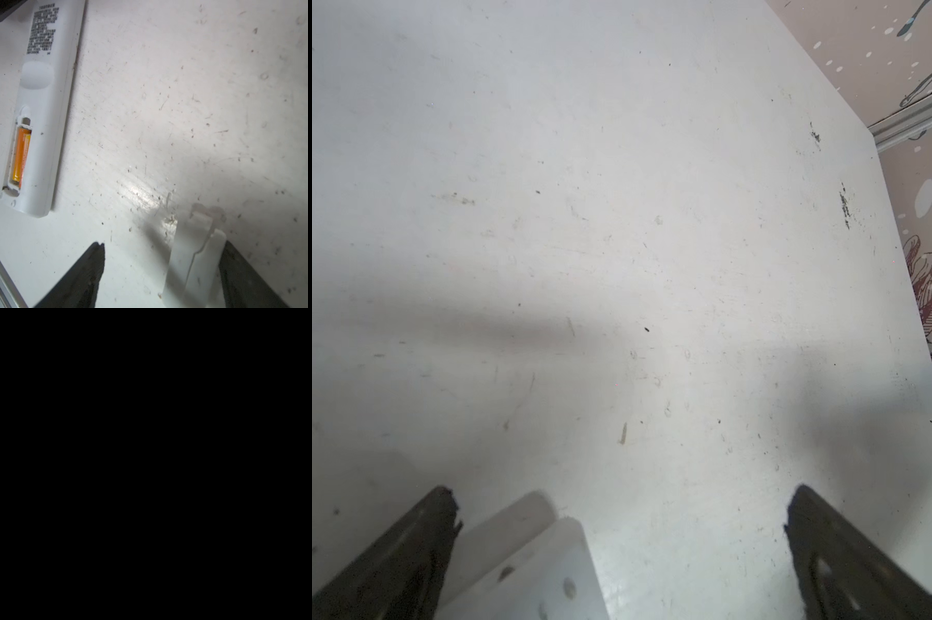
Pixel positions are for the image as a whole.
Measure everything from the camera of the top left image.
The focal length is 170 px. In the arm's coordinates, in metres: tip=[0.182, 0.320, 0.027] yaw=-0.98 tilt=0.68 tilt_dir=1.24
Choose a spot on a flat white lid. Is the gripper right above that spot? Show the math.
Flat white lid: pixel (190, 253)
Spot straight below the gripper: (171, 237)
Offset right in the picture ≈ 0.012 m
Offset up in the picture ≈ -0.007 m
Picture right, in the arm's axes = (cos(yaw), sin(yaw)) = (cos(-0.98), sin(-0.98)) = (0.557, -0.830)
Picture up, in the arm's axes = (-sin(yaw), cos(yaw)) = (0.830, 0.557)
Move = offset right × picture right + offset up × picture up = 0.012 × (0.557, -0.830) + (-0.007) × (0.830, 0.557) = (0.001, -0.014) m
Target = tip + move = (0.182, 0.320) + (0.001, -0.014) = (0.183, 0.306) m
Distance to move = √(0.001² + (-0.014)²) = 0.014 m
Lined up (within 0.02 m)? 0.014 < 0.02, so yes
